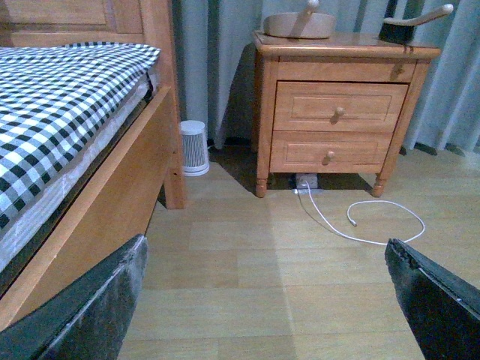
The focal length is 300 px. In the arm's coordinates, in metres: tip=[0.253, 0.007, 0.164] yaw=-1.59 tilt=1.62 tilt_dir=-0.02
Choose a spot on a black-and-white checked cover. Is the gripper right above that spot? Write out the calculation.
Black-and-white checked cover: pixel (52, 105)
Spot straight below the gripper: below the picture
Error right in the picture ~ -0.233 m
Error up in the picture ~ 0.280 m
Picture right, in the arm's axes = (cos(yaw), sin(yaw)) = (cos(-1.59), sin(-1.59)) = (-0.019, -1.000)
Picture up, in the arm's axes = (-sin(yaw), cos(yaw)) = (1.000, -0.019)
Move = error right * picture right + error up * picture up = -0.233 * (-0.019, -1.000) + 0.280 * (1.000, -0.019) = (0.284, 0.228) m
Target = tip + move = (0.253, 0.007) + (0.284, 0.228) = (0.537, 0.235) m
Distance to move = sqrt(0.284**2 + 0.228**2) = 0.364 m
Lined up (within 0.02 m)? 0.364 >= 0.02, so no
